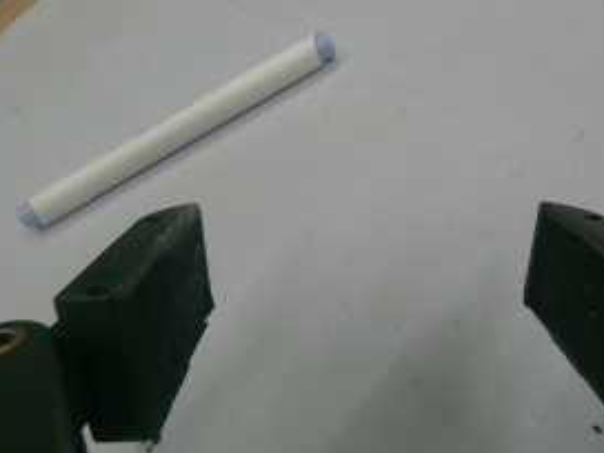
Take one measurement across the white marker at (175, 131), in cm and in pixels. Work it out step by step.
Real span ≈ 14.6 cm
Edges: (23, 220), (331, 42)
Span in pixels = √((331 - 23)² + (220 - 42)²) = 356 px
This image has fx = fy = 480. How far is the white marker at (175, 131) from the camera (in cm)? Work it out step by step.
Distance = focal length × real span / span in pixels = 480 × 14.6 / 356 = 19.7 cm
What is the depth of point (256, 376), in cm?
14.7
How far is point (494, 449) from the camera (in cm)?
12.1
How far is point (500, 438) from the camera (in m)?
0.122
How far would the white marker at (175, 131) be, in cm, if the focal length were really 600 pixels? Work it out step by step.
Distance = focal length × real span / span in pixels = 600 × 14.6 / 356 = 24.6 cm
